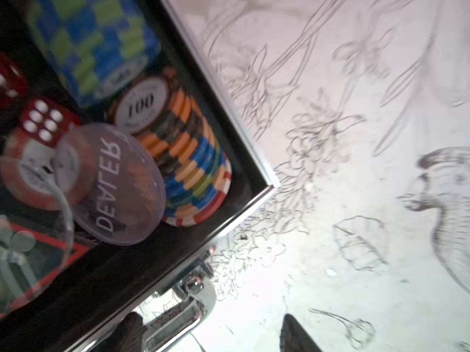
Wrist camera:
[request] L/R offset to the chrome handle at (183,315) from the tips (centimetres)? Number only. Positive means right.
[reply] -1.6
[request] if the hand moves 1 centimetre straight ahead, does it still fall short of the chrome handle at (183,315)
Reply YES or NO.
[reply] YES
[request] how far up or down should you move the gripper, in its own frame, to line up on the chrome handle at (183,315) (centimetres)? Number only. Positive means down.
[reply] 3.8
